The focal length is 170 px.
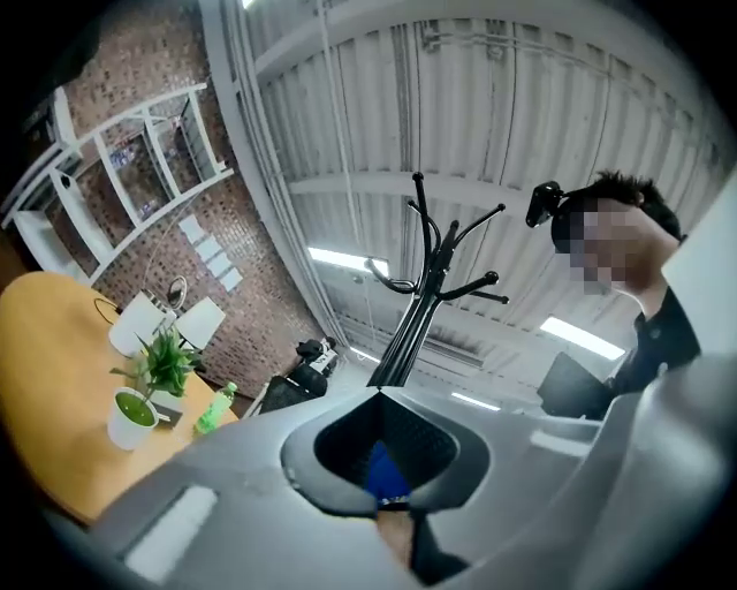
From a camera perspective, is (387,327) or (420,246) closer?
(420,246)

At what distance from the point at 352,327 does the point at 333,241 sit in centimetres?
238.1

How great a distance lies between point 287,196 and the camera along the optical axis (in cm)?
196.4

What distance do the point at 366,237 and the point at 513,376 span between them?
4.066 meters

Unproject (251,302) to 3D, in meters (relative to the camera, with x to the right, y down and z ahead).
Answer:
(-2.084, 0.017, 2.538)

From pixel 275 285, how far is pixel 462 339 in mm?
3567

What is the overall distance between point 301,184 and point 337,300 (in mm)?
2767

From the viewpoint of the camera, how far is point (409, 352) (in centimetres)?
25.6

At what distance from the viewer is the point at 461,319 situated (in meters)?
2.411

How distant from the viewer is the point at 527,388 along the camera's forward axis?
2.974 m

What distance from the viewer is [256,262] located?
2.404m

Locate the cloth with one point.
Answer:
(384, 473)

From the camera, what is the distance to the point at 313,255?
225.8cm

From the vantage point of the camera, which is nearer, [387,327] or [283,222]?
[283,222]

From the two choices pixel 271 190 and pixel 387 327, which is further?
pixel 387 327

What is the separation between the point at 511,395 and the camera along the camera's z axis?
9.897 ft

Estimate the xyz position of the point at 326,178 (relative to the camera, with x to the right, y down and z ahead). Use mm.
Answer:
(-567, -1412, 1693)

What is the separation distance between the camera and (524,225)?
4.224 ft

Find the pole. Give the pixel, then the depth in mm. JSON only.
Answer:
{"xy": [403, 345], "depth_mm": 259}
